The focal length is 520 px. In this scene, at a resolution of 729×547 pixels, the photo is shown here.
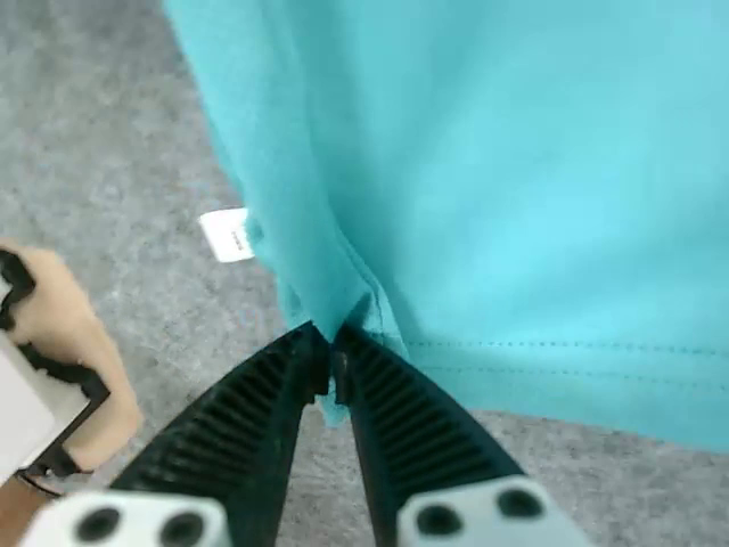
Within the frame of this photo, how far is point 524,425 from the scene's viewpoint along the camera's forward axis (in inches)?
6.62

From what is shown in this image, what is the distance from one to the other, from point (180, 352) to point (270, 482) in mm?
109

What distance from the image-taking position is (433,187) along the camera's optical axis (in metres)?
0.129

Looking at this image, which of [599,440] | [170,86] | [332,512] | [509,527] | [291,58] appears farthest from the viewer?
[332,512]

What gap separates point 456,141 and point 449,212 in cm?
1.8

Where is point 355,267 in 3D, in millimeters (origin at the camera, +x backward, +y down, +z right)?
(-141, 0, -1)

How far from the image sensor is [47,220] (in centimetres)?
17.1

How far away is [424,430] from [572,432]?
93 mm

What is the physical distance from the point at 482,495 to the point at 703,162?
0.085m

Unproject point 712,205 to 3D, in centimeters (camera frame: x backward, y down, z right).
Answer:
(-11.3, -1.3, 7.8)

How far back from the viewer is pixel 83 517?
7.2 centimetres

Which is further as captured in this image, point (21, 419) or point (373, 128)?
point (21, 419)

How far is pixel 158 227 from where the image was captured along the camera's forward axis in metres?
0.162

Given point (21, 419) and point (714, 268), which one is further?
point (21, 419)

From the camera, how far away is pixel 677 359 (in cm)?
13.2

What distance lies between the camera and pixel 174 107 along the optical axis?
14.0cm

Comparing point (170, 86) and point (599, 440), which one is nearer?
point (170, 86)

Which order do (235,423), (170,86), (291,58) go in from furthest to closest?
(170,86) > (291,58) > (235,423)

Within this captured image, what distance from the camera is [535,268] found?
131mm

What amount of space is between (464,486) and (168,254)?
122 millimetres

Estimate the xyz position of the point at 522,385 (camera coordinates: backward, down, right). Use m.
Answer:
(-0.149, 0.034, 0.047)

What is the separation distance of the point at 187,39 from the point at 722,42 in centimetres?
10.7

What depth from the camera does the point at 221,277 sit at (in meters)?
0.166
